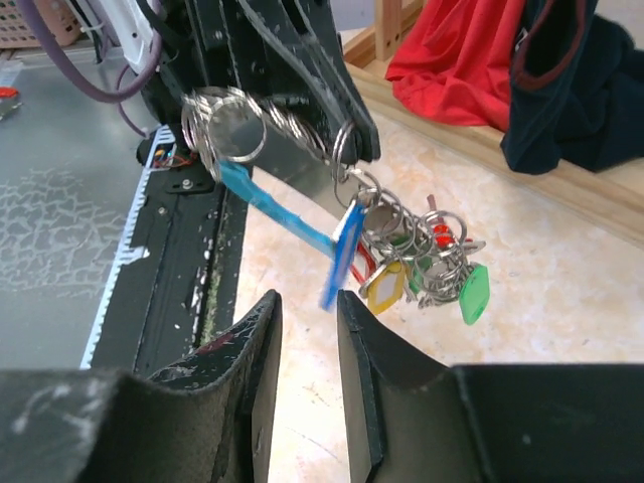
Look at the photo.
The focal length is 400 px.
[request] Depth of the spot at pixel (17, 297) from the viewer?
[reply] About 0.490 metres from the camera.
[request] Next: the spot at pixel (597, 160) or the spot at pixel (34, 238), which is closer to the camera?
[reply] The spot at pixel (597, 160) is nearer.
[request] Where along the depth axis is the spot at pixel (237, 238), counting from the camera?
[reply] I'd estimate 0.510 metres.
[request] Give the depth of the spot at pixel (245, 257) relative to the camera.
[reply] Somewhere near 0.484 metres.
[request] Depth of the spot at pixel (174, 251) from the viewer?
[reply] Around 0.498 metres.
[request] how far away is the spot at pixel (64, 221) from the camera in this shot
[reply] 0.545 metres, roughly.
